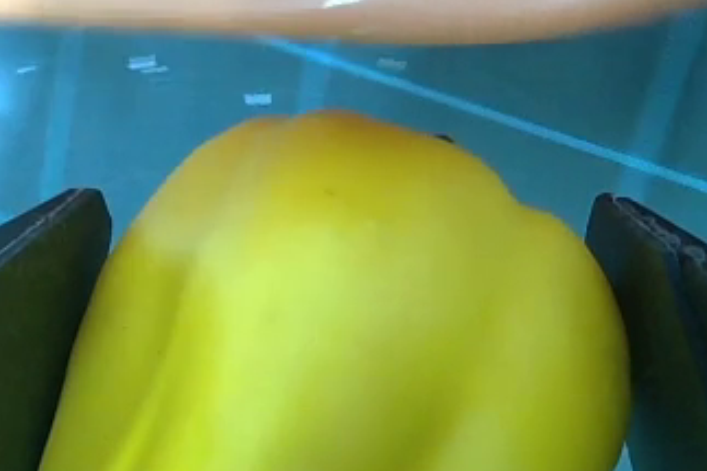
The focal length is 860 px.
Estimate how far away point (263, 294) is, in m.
0.099
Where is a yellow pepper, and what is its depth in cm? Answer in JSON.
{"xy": [346, 404], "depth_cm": 9.5}
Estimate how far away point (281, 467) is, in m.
0.092
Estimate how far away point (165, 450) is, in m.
0.097
